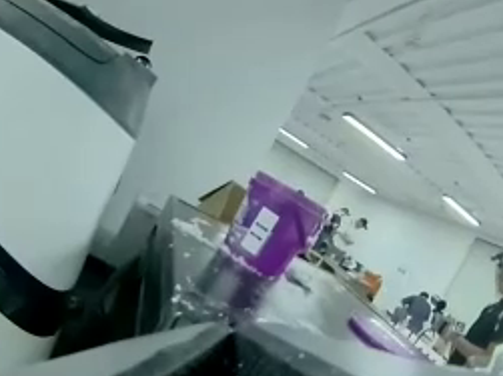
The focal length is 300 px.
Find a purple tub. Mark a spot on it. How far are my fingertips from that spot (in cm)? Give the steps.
Where the fingertips would meet: pixel (248, 316), depth: about 11.0 cm
Purple tub: pixel (277, 225), depth: about 52.4 cm
Ahead = object depth - fingertip depth = 52.4 - 11.0 = 41.4 cm
Right of the fingertips: about 7.9 cm
Down from the fingertips: about 3.0 cm
Straight-line distance = sqrt(ahead^2 + right^2 + down^2) = sqrt(41.4^2 + 7.9^2 + 3.0^2) = 42.3 cm
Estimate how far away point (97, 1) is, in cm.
137.4
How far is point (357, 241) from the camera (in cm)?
545.6
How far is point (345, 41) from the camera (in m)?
2.578
